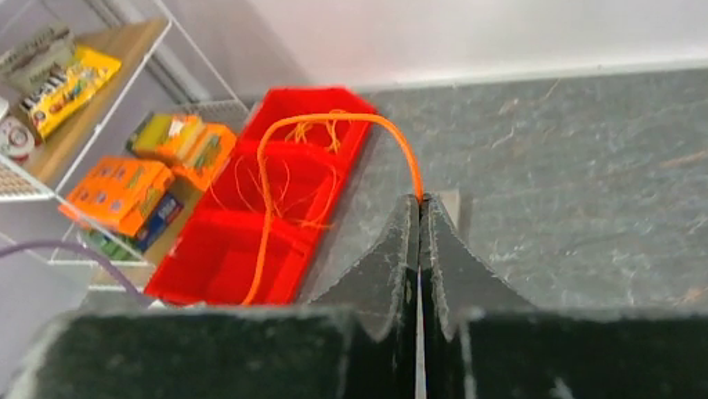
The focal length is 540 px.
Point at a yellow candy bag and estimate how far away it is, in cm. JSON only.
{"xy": [73, 85], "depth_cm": 65.7}
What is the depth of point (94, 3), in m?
0.874
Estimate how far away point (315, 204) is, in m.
0.727
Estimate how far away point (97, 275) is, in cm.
78.7
